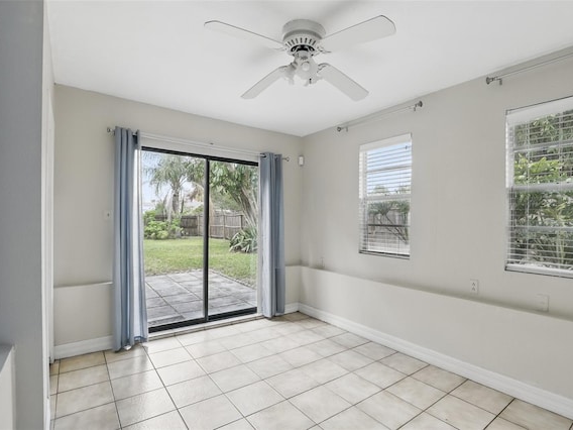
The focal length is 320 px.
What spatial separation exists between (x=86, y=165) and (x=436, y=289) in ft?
12.1

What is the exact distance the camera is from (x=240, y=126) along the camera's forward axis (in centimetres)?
427

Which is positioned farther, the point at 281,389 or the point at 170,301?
the point at 170,301

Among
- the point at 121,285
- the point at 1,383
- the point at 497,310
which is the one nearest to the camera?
the point at 1,383

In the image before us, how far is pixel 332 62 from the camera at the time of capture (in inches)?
102

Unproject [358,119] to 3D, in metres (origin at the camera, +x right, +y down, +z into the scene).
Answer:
(0.90, -1.19, 3.89)

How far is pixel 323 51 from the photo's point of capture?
2139mm

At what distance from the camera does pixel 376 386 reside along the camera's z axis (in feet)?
8.43

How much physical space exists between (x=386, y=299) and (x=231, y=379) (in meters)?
1.76

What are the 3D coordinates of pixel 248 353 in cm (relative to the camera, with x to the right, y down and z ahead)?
(-38, 141, 322)

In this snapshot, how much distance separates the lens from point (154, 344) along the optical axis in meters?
3.45

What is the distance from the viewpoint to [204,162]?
4.07 metres

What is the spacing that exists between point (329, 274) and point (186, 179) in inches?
86.3

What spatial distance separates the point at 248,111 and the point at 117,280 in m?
2.31

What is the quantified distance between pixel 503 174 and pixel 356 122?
6.07 ft

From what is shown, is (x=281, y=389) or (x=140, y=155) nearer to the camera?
(x=281, y=389)

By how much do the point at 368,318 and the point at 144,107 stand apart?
346cm

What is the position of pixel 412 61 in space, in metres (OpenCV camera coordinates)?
(1.02, -1.24, 2.50)

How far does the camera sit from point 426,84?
2901 millimetres

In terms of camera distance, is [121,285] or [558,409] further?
[121,285]

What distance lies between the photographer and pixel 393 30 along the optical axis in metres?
1.71

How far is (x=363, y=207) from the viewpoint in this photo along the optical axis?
3.89 m

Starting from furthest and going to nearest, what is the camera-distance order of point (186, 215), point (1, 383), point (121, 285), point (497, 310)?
point (186, 215) → point (121, 285) → point (497, 310) → point (1, 383)
